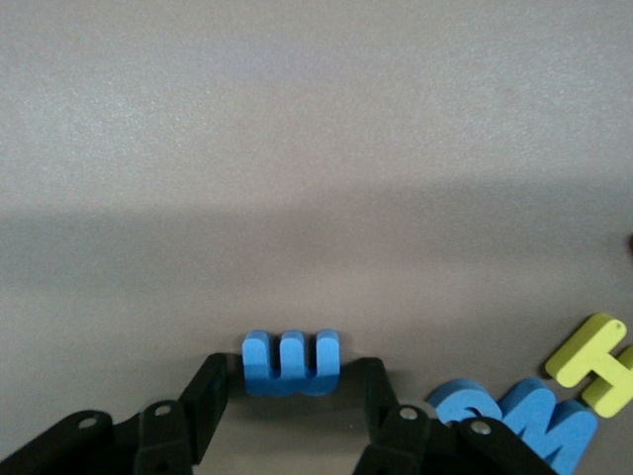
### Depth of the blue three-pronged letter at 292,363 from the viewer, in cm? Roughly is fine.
15

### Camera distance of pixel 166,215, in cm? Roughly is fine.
14

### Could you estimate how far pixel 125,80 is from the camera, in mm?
134

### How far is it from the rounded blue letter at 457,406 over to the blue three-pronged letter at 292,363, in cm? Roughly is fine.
7

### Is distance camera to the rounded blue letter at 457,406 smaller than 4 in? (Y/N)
N

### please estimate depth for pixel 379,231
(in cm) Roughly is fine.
14

